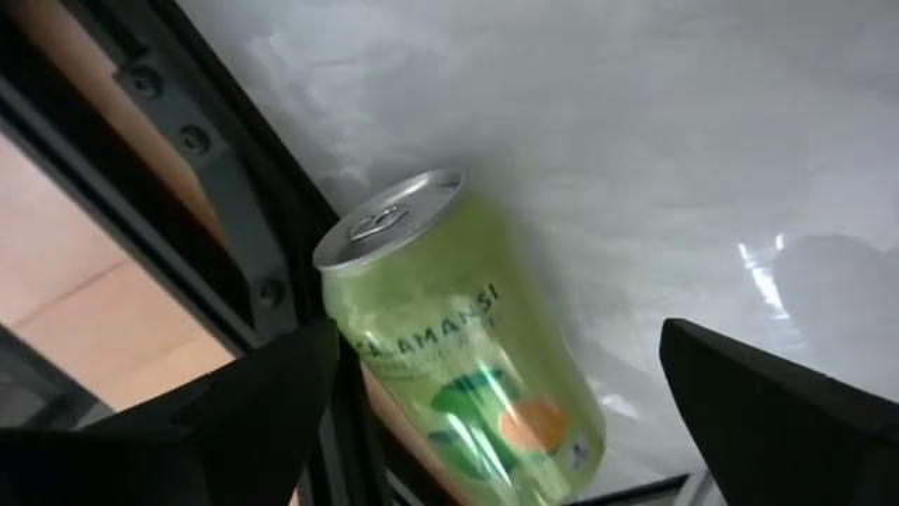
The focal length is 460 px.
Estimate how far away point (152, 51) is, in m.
0.137
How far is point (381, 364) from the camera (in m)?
0.140
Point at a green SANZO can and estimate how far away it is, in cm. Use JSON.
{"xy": [436, 304], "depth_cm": 13.2}
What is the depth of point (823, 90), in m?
0.146
